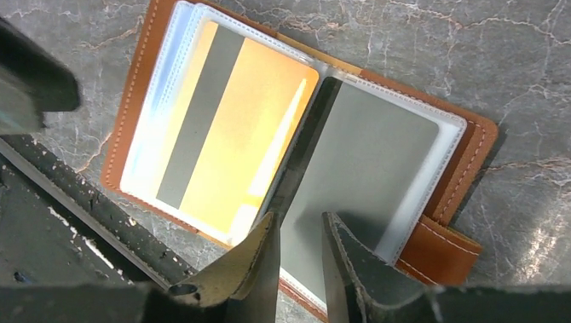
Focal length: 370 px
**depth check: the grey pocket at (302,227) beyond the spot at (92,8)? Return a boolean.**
false

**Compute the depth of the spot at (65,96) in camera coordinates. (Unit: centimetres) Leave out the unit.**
13.4

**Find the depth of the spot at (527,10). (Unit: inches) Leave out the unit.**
5.0

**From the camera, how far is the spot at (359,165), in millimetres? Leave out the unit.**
141

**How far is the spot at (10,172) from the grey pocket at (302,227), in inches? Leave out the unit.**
10.6

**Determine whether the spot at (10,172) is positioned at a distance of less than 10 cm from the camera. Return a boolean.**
false

